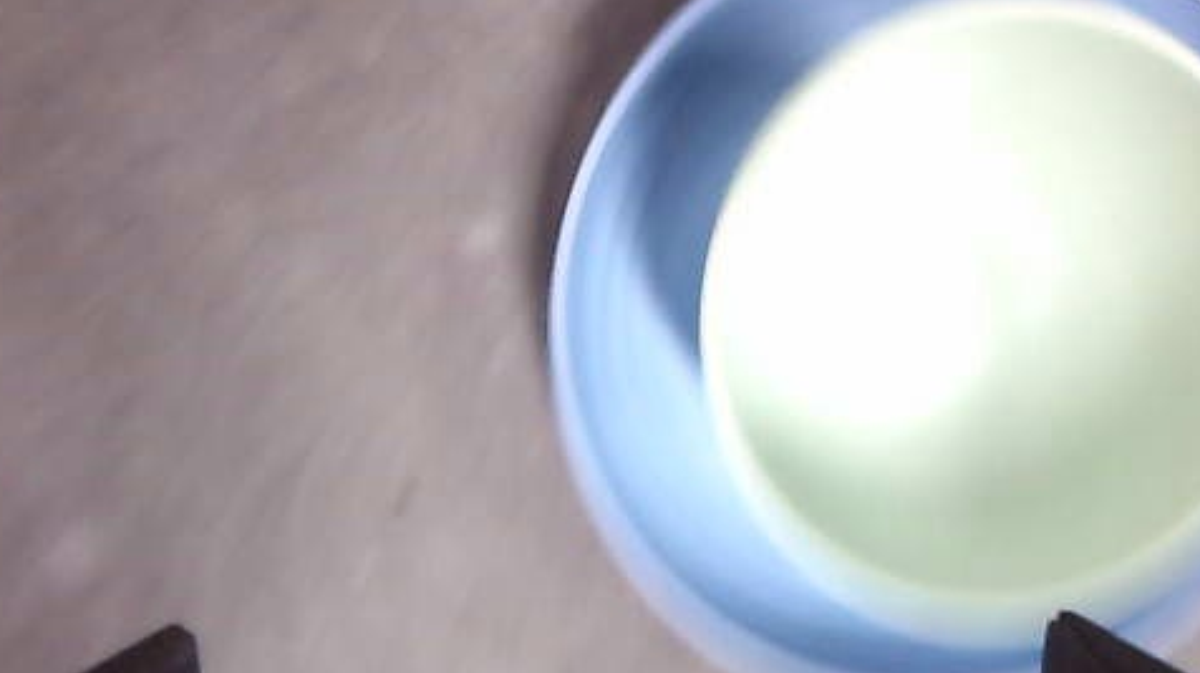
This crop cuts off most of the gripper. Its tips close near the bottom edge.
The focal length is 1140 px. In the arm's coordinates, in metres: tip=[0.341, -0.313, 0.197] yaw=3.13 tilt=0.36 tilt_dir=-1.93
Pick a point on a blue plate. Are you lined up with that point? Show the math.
Blue plate: at (666, 502)
Where the gripper would land: (547, 481)
Error right in the image ≈ 0.029 m
Error up in the image ≈ -0.005 m
Image right, in the arm's axes = (cos(yaw), sin(yaw)) = (cos(3.13), sin(3.13)) = (-1.000, 0.012)
Image up, in the arm's axes = (-sin(yaw), cos(yaw)) = (-0.012, -1.000)
Move = error right × image right + error up × image up = 0.029 × (-1.000, 0.012) + (-0.005) × (-0.012, -1.000) = (-0.029, 0.005) m
New position = tip + move = (0.341, -0.313) + (-0.029, 0.005) = (0.312, -0.308) m
Distance to move = √((-0.029)² + 0.005²) = 0.029 m
Lined up (within 0.02 m)? 0.029 ≥ 0.02, so no
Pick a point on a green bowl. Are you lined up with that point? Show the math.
Green bowl: at (1007, 276)
Where the gripper would land: (547, 481)
Error right in the image ≈ 0.119 m
Error up in the image ≈ 0.052 m
Image right, in the arm's axes = (cos(yaw), sin(yaw)) = (cos(3.13), sin(3.13)) = (-1.000, 0.012)
Image up, in the arm's axes = (-sin(yaw), cos(yaw)) = (-0.012, -1.000)
Move = error right × image right + error up × image up = 0.119 × (-1.000, 0.012) + 0.052 × (-0.012, -1.000) = (-0.120, -0.051) m
New position = tip + move = (0.341, -0.313) + (-0.120, -0.051) = (0.221, -0.364) m
Distance to move = √((-0.120)² + (-0.051)²) = 0.130 m
Lined up (within 0.02 m)? 0.130 ≥ 0.02, so no
